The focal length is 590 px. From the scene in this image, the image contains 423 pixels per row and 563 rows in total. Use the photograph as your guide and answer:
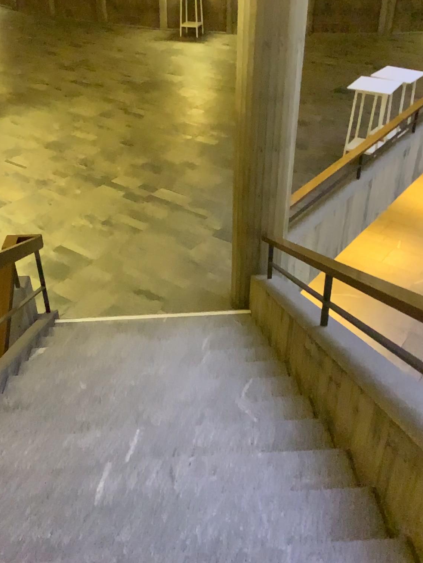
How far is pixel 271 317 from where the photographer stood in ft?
14.9

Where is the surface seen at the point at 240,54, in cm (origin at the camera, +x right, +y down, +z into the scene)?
(23, -180, 469)

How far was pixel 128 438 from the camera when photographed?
3.10 m

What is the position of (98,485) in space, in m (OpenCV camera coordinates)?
(-0.49, 0.89, 2.59)

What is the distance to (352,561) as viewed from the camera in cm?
204

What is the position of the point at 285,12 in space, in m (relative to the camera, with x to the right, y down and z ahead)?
(0.56, -2.03, 4.46)

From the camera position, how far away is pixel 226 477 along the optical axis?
266cm

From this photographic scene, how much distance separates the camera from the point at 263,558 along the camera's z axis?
2.09 meters

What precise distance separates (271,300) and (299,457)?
1826 mm

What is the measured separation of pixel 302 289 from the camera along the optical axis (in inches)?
167

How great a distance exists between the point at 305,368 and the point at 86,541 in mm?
1813

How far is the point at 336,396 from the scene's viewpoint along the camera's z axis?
2.96 m

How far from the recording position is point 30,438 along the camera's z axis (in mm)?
3117

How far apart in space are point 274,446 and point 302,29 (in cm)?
324

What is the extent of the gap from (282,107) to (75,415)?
2909 millimetres

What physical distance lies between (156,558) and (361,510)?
825 millimetres

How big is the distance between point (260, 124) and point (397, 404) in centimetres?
317

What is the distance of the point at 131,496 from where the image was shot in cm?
249
